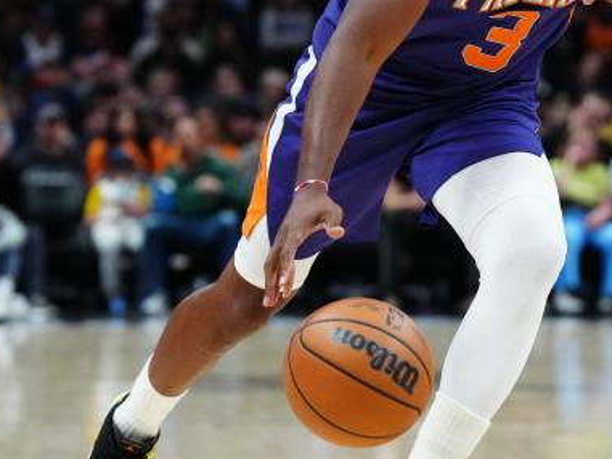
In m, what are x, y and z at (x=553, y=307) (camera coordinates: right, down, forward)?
(1.72, 0.54, 14.20)

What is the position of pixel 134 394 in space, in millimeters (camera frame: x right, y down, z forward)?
(-423, 405, 5100)

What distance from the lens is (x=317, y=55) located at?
494 centimetres

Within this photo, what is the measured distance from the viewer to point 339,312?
4706 millimetres

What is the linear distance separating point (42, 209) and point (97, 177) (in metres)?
0.43

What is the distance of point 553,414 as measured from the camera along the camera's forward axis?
26.9 ft

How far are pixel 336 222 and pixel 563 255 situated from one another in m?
0.62

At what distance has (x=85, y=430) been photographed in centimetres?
780

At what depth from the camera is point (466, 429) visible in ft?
15.2

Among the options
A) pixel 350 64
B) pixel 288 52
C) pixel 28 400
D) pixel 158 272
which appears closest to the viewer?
pixel 350 64

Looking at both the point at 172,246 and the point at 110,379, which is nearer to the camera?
the point at 110,379

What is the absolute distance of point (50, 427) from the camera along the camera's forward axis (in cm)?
788

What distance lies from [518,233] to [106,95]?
1067 centimetres

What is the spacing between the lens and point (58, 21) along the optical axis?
17223 millimetres

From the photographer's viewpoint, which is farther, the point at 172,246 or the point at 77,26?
the point at 77,26

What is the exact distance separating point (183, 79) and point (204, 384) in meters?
6.76

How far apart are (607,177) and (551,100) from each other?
1.62 m

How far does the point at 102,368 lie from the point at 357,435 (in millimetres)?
5812

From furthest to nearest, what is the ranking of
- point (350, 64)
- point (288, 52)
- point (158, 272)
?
point (288, 52) > point (158, 272) > point (350, 64)

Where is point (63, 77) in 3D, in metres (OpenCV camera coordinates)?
(-1.83, -1.15, 15.54)

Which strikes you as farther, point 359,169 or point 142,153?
point 142,153

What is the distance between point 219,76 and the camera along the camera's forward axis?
15.0m

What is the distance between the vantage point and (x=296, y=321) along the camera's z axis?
535 inches
